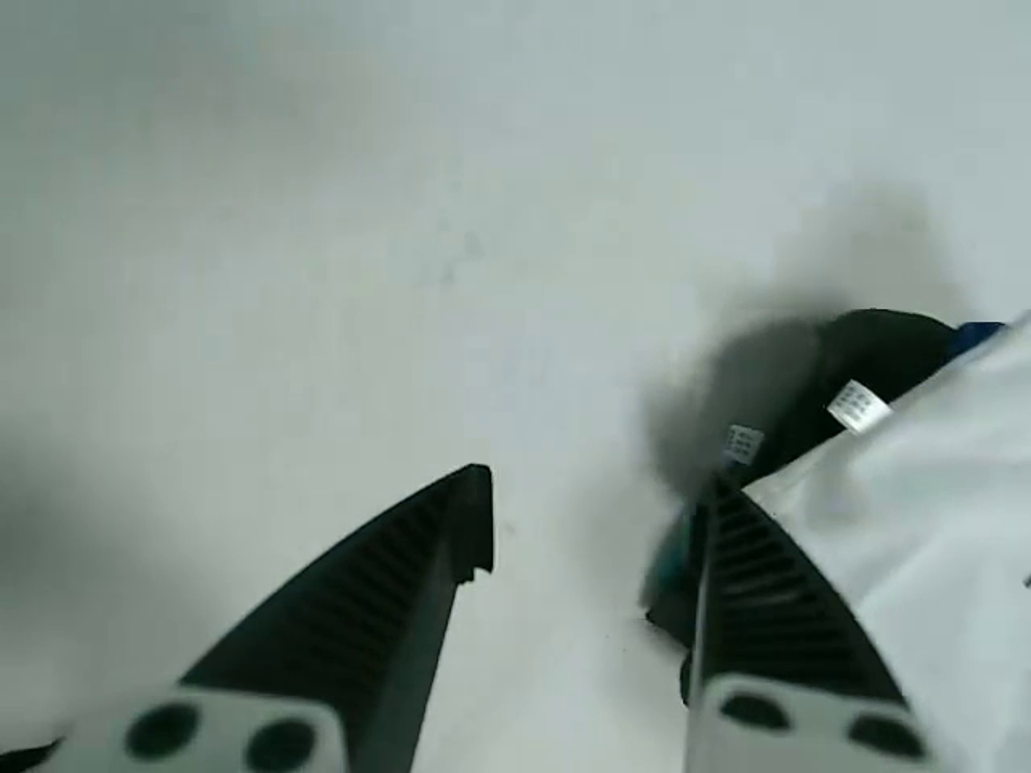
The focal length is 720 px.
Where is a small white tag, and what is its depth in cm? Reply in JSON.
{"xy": [857, 406], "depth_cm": 24.3}
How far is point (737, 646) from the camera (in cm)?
8.8
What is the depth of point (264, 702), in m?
0.076
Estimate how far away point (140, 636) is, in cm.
25.1
